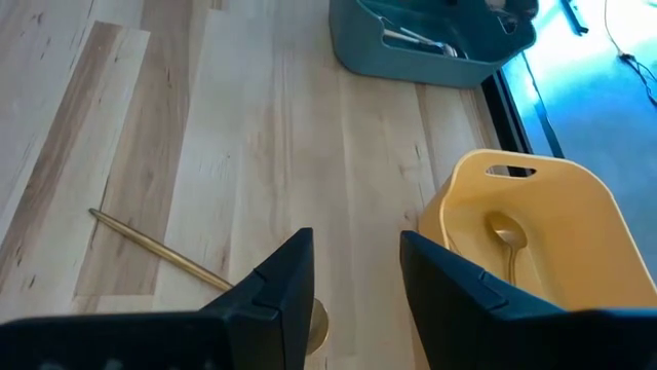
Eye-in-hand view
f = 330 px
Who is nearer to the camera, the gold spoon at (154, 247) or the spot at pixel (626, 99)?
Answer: gold spoon at (154, 247)
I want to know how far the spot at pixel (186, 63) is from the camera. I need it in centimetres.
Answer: 29.6
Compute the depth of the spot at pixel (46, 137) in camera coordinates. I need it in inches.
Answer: 9.2
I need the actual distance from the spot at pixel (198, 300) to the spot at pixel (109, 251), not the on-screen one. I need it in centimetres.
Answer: 6.6
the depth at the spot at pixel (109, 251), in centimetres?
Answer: 21.4
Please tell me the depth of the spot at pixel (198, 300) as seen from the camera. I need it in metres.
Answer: 0.217
